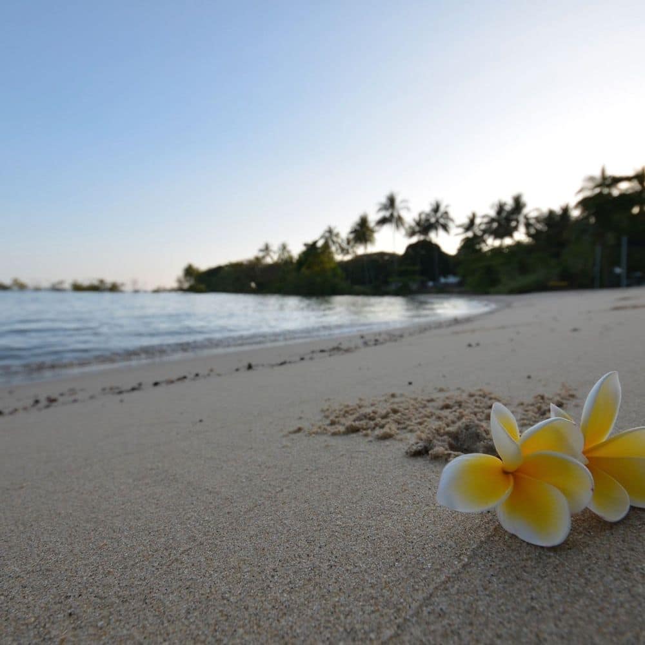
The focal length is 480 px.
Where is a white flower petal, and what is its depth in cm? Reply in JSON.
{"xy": [535, 512], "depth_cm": 22.1}
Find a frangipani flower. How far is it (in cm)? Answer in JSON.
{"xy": [523, 478], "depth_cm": 22.6}
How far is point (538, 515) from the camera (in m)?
0.221
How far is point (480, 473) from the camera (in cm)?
22.5
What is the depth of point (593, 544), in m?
0.224
